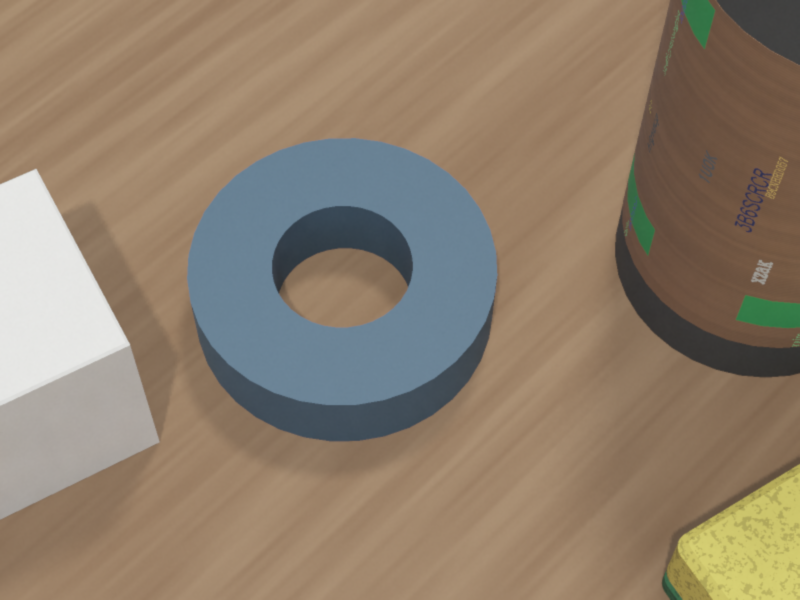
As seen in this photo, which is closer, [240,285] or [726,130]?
[726,130]

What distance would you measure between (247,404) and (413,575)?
0.178 feet

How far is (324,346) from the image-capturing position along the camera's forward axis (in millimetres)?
351

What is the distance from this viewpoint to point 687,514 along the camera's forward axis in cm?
35.3

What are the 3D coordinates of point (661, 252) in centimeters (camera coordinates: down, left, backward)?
(-1.0, -5.7, -35.0)

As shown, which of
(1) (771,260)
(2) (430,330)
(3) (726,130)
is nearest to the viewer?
(3) (726,130)

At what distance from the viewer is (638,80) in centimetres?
41.1

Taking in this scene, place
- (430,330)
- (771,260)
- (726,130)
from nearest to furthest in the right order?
(726,130)
(771,260)
(430,330)

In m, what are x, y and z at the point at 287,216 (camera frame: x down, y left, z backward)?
(-0.019, 0.026, -0.368)

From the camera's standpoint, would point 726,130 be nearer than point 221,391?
Yes

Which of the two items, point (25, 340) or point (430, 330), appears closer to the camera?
point (25, 340)

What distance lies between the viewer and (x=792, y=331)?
1.148 ft

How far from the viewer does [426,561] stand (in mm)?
347

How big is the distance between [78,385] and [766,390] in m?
0.156

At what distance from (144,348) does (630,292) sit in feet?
0.376

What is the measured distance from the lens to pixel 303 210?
1.210 feet

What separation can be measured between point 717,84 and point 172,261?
0.147 m

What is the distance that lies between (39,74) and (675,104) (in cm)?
17.7

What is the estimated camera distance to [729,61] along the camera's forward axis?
0.942 feet

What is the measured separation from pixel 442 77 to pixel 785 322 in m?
0.116

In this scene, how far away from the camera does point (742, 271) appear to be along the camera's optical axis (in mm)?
333

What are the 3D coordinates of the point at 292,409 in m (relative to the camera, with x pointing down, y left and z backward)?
(0.024, 0.024, -0.350)

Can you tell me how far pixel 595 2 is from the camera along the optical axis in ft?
1.391
